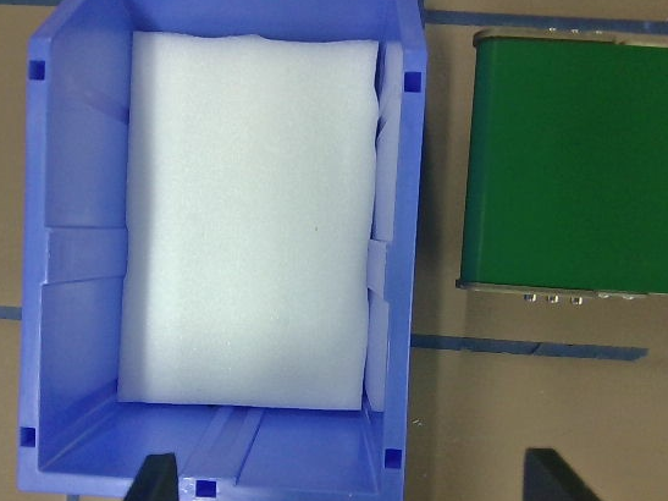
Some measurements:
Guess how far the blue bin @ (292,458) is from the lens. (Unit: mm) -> 321 millimetres
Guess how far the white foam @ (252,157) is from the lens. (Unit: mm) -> 379 millimetres
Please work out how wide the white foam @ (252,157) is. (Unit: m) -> 0.16 metres
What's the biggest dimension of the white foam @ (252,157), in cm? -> 25 centimetres
